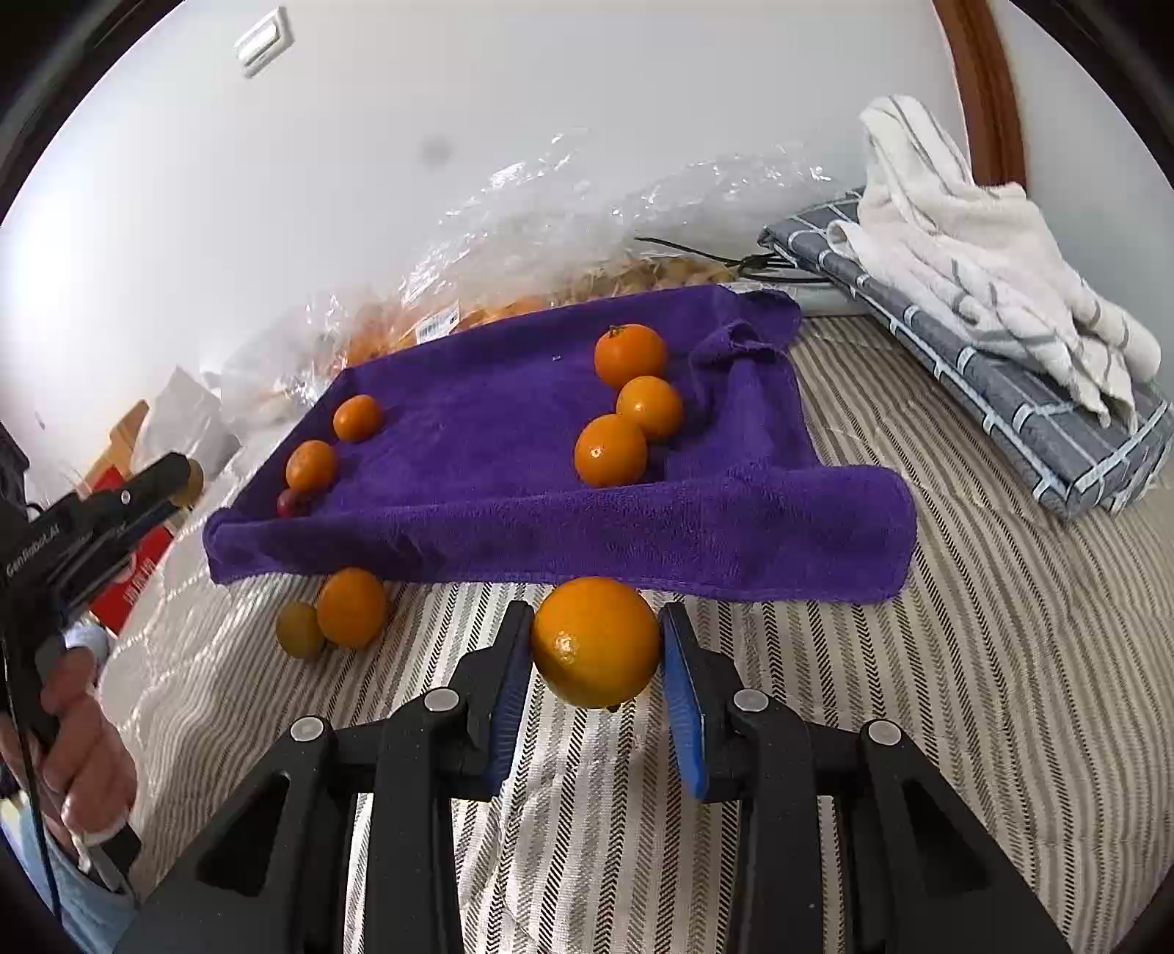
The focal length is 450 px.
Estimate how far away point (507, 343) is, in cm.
32.3
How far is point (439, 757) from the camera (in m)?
0.065
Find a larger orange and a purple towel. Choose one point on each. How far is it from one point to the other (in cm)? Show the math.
Larger orange: pixel (629, 352), depth ≈ 23.8 cm
Purple towel: pixel (467, 485), depth ≈ 23.2 cm
Offset in the image plane ≈ 11.3 cm
Depth offset = 23.8 − 23.2 = 0.6 cm
Distance = √(offset in the image plane² + depth offset²) = √(11.3² + 0.6²) = 11.3 cm
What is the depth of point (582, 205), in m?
0.344
